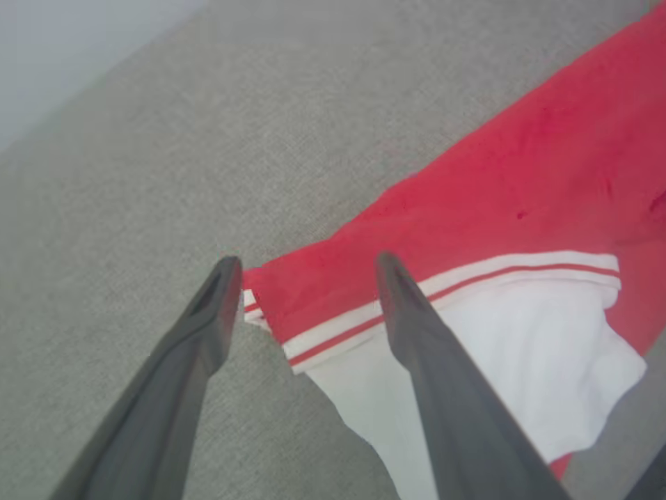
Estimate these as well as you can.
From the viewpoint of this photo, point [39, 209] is 10 in away.
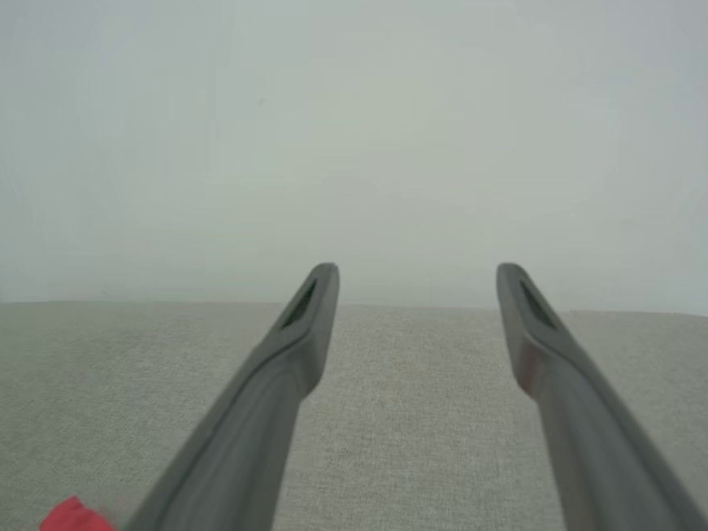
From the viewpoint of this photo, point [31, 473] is 12 in away.
